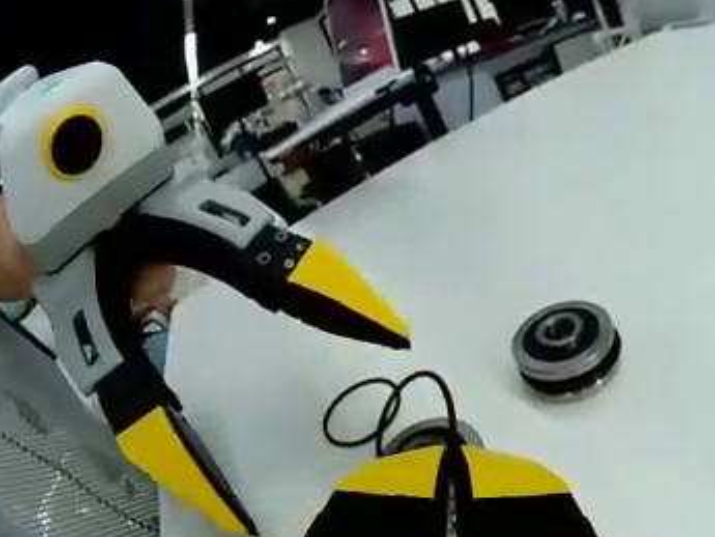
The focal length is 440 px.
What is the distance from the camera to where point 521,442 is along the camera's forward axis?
0.478 ft

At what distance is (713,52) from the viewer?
0.446m

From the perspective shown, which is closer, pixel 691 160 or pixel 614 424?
pixel 614 424

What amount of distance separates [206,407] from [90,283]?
16.1 centimetres

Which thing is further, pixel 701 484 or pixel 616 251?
pixel 616 251

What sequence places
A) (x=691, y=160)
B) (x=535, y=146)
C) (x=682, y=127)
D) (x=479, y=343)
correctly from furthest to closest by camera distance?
(x=535, y=146)
(x=682, y=127)
(x=691, y=160)
(x=479, y=343)

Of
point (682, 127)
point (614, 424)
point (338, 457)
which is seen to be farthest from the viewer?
point (682, 127)

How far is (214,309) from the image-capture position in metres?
0.461

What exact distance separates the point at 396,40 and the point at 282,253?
0.565 metres

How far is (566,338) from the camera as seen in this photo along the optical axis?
0.149 m

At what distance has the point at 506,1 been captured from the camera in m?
2.727

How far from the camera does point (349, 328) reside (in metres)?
0.150

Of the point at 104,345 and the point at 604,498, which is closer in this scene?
the point at 604,498

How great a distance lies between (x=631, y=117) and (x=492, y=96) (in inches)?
68.96

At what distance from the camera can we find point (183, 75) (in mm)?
4658

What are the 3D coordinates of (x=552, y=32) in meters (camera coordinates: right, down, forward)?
(0.972, -1.238, 1.882)

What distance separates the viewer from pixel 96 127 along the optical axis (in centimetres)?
13.9

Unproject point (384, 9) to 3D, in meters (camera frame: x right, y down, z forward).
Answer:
(0.025, -0.395, 0.591)

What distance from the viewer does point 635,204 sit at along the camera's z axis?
23.6cm

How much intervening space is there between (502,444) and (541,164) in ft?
0.974

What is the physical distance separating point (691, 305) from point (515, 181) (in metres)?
0.239

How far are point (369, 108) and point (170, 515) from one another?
622 millimetres

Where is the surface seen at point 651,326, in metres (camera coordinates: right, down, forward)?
(0.121, 0.027, 0.153)
